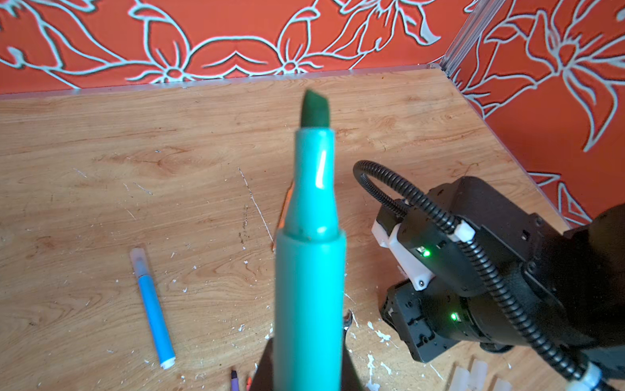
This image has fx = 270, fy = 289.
Query: So how far away from us is the spot at (9,8) in this picture?
Result: Approximately 33.9 cm.
Query: Checking: how far is the spot at (200,112) from my camera right now?
Result: It's about 46.3 cm away.
Query: Between the spot at (558,46) and the spot at (6,118), which is nearer the lens?
Result: I'd say the spot at (6,118).
Query: Estimate the distance between the camera and the spot at (147,162).
Result: Close to 39.2 cm.
Query: Find the distance between the spot at (42,261) and the camera.
Result: Roughly 29.8 cm.
